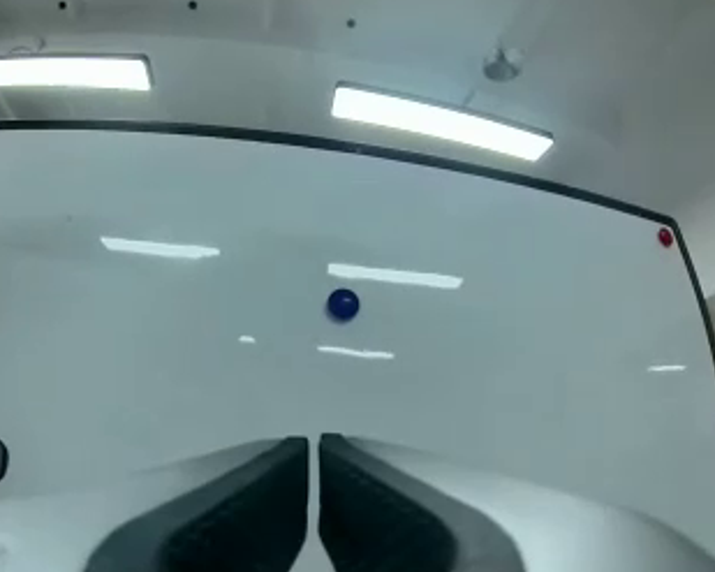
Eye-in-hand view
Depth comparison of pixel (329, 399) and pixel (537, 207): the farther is pixel (537, 207).
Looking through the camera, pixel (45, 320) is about 25.9 cm away.
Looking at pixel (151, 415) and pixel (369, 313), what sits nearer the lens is pixel (151, 415).
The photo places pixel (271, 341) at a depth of 30.2 cm.
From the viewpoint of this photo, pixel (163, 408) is 25.7 cm away.
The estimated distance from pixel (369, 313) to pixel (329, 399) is 8.8 cm.
